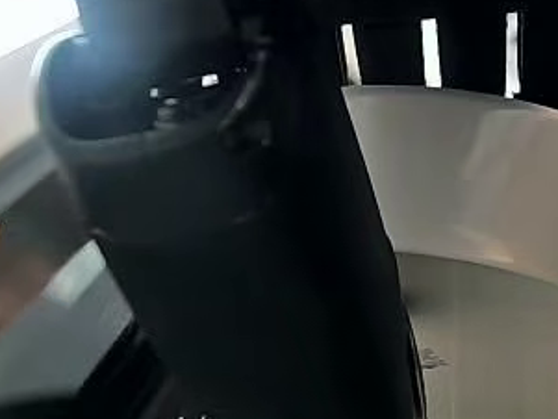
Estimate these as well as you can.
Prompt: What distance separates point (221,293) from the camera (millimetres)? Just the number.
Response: 67

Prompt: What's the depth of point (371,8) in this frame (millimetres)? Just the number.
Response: 79

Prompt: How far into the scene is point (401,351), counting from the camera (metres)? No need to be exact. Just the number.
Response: 0.08

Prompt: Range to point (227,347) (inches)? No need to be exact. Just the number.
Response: 3

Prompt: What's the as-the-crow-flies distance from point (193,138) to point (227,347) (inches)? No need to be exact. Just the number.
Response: 1

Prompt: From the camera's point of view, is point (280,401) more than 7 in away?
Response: No.

